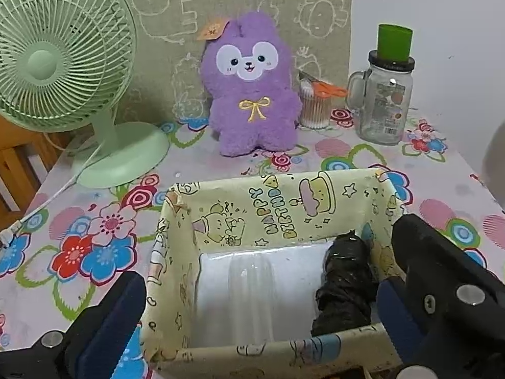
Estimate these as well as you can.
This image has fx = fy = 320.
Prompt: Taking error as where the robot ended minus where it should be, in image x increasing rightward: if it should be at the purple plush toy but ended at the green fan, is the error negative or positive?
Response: Negative.

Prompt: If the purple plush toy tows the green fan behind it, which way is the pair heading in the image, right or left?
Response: Right.

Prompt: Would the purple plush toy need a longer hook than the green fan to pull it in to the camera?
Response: Yes.

